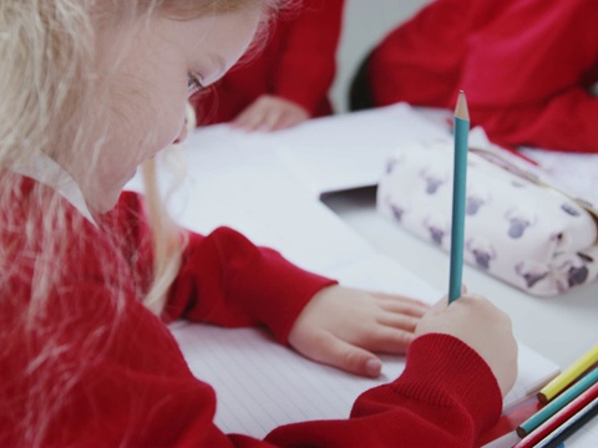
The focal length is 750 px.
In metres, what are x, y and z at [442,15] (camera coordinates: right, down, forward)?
(0.19, -0.28, 1.00)

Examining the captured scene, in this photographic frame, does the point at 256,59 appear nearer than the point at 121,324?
No

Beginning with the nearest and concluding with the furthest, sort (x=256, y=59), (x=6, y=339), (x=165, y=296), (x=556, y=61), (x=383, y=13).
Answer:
1. (x=6, y=339)
2. (x=165, y=296)
3. (x=556, y=61)
4. (x=256, y=59)
5. (x=383, y=13)

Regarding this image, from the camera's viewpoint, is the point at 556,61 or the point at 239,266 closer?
the point at 239,266

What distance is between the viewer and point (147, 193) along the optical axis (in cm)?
58

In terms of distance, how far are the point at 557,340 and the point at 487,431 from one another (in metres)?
0.12

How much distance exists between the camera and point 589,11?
0.80 m

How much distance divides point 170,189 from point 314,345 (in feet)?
0.64

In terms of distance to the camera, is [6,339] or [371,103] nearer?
[6,339]

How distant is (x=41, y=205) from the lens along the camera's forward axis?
1.10ft

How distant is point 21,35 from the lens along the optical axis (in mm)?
321

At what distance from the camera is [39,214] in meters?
0.33

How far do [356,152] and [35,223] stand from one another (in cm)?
50

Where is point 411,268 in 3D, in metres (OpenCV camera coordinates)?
(0.09, 0.04, 0.62)

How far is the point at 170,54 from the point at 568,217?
1.09 feet

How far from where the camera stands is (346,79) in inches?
59.1

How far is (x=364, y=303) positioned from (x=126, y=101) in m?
0.25

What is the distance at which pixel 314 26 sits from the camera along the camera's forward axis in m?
1.01

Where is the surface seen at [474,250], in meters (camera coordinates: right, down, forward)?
(0.14, 0.02, 0.60)

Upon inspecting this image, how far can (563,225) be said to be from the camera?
21.6 inches

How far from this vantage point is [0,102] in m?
0.32

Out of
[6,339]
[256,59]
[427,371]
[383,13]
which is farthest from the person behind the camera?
[383,13]
